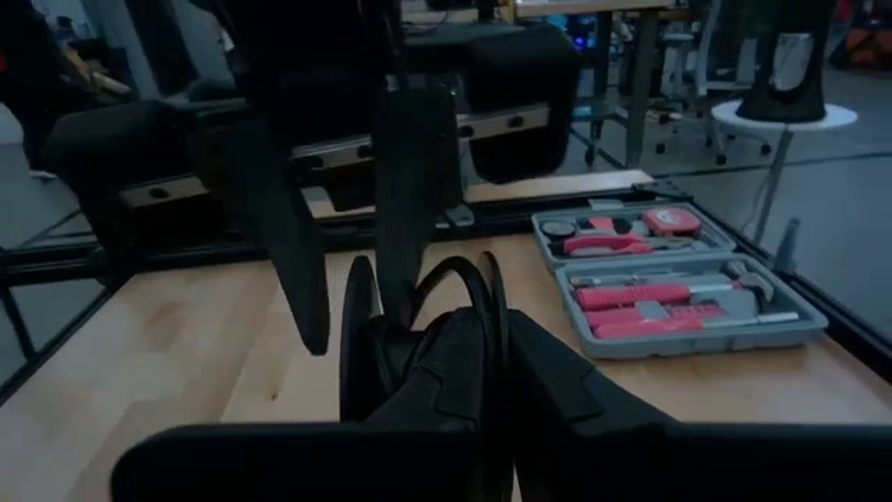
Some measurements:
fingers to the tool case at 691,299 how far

About 37.6 cm from the tool case at 691,299.

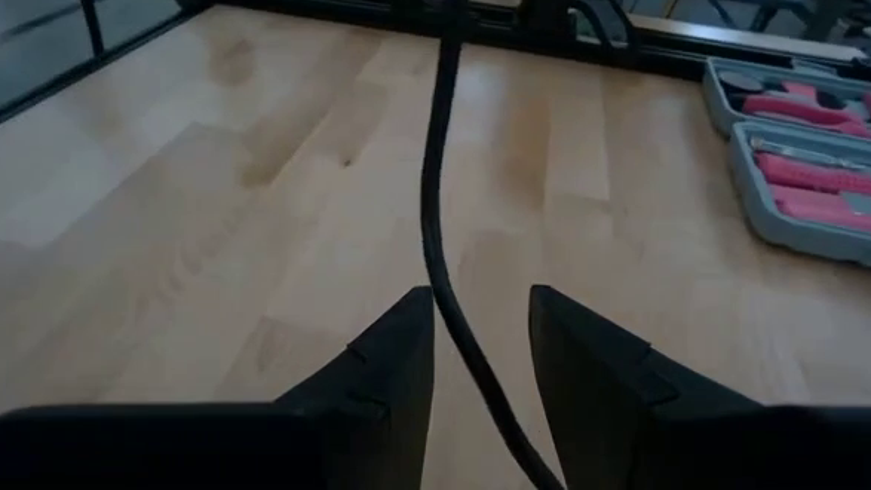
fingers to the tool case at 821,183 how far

About 32.6 cm from the tool case at 821,183.

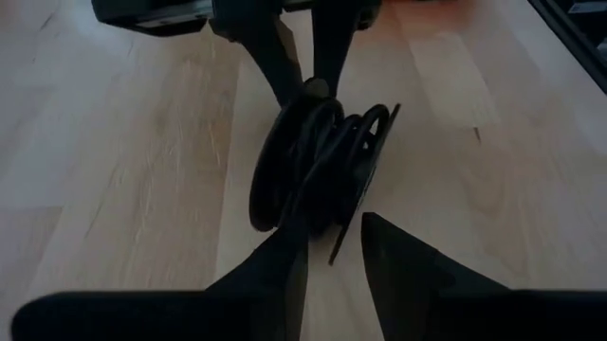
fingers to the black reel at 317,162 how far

About 2.4 cm from the black reel at 317,162.

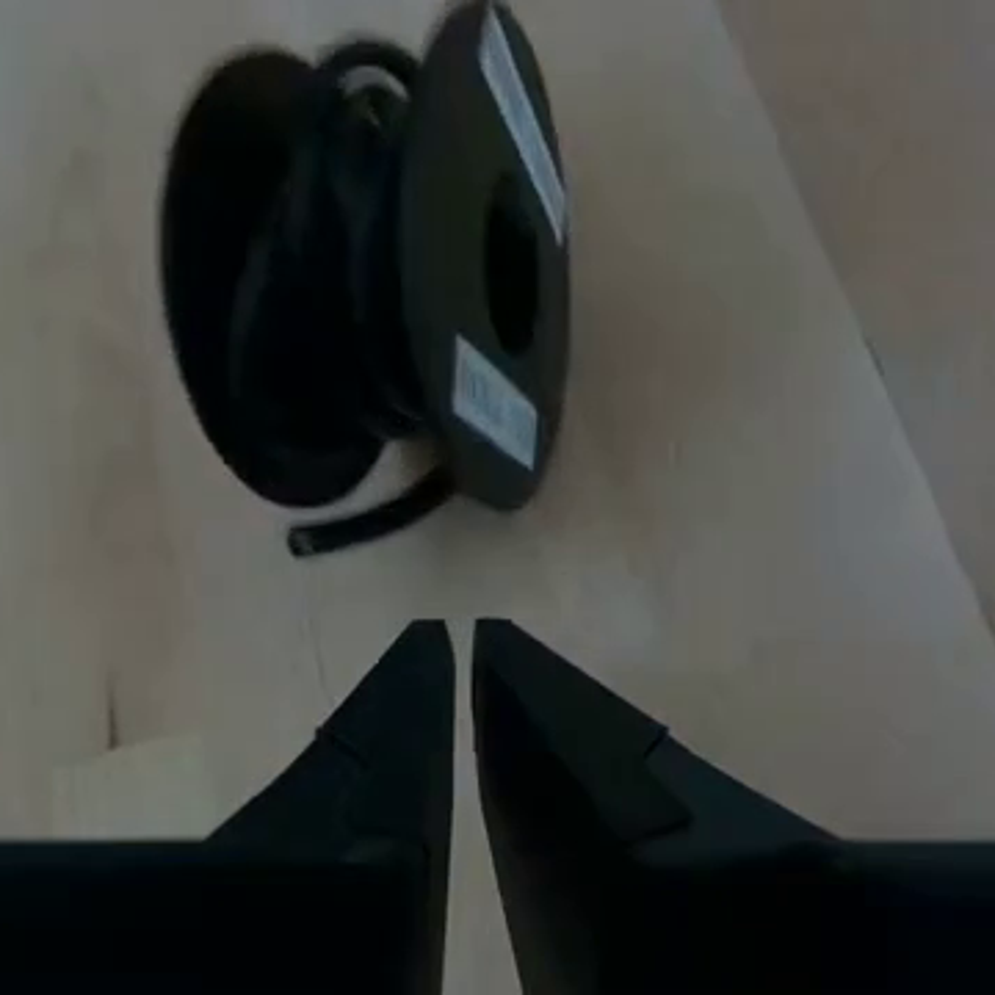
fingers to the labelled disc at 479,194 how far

About 5.6 cm from the labelled disc at 479,194.

